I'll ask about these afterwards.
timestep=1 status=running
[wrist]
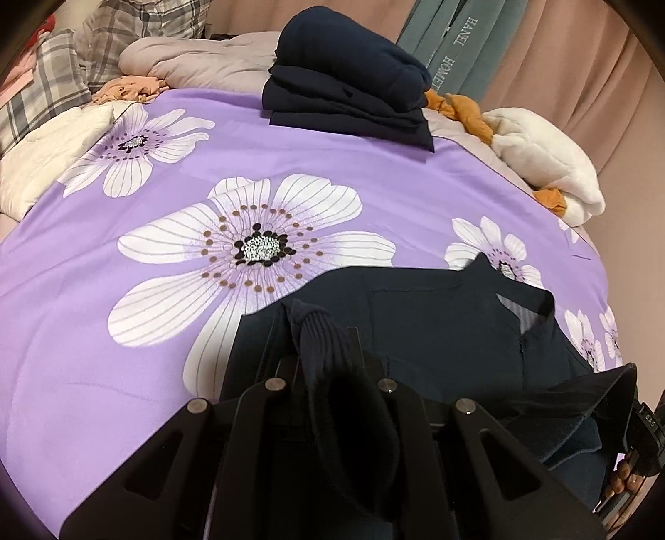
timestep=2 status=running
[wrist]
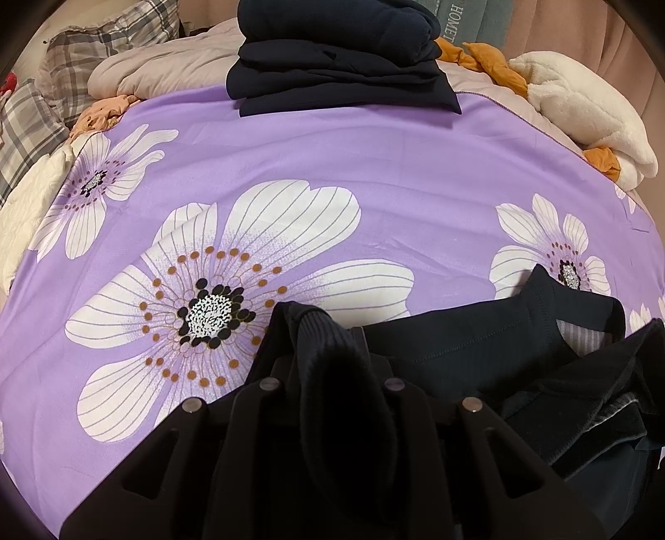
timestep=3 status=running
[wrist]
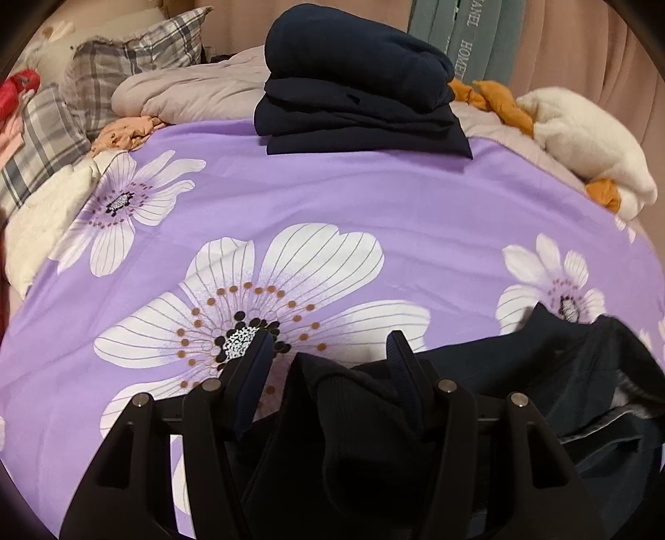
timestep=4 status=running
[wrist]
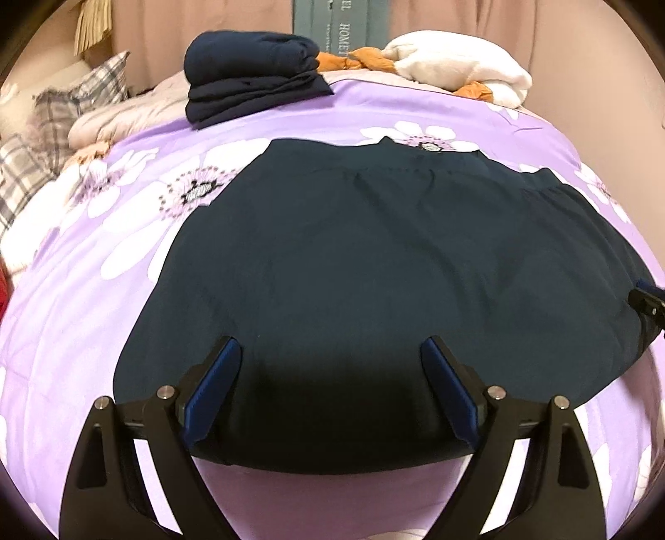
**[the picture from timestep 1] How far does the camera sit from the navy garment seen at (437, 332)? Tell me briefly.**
Close to 203 millimetres.

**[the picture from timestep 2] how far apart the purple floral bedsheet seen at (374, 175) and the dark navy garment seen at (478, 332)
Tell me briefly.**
It comes to 159 millimetres.

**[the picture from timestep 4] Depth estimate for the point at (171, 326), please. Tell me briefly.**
Approximately 123 millimetres.

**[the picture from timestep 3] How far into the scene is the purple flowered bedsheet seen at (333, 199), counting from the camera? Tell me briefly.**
Somewhere near 257 millimetres.

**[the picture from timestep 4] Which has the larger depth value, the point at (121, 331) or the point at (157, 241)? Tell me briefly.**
The point at (157, 241), by depth.

